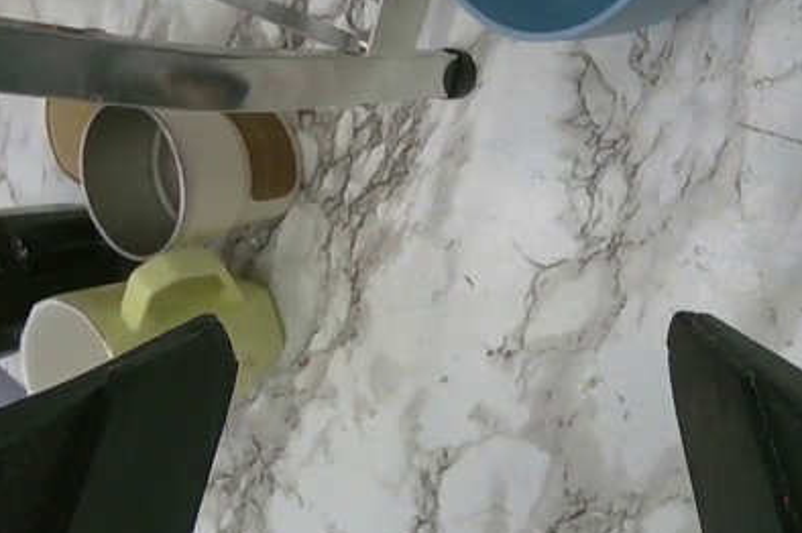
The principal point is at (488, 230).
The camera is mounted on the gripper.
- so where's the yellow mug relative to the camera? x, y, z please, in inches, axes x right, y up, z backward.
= (-7.5, -1.8, -14.5)
